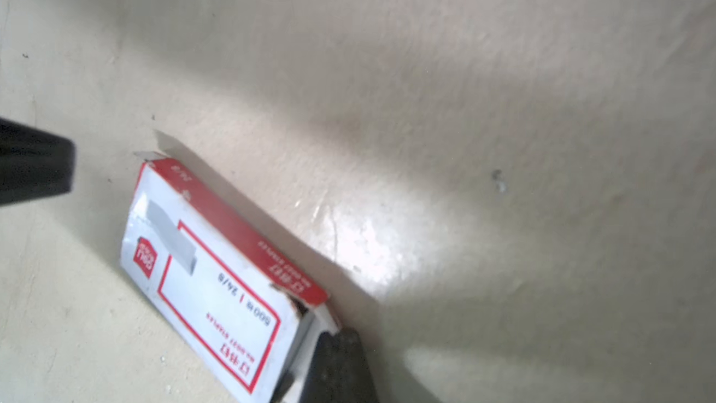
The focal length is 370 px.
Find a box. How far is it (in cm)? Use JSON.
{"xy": [242, 305], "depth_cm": 9.8}
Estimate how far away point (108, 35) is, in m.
0.138
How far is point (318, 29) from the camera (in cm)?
9.4
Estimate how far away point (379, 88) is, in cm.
8.7
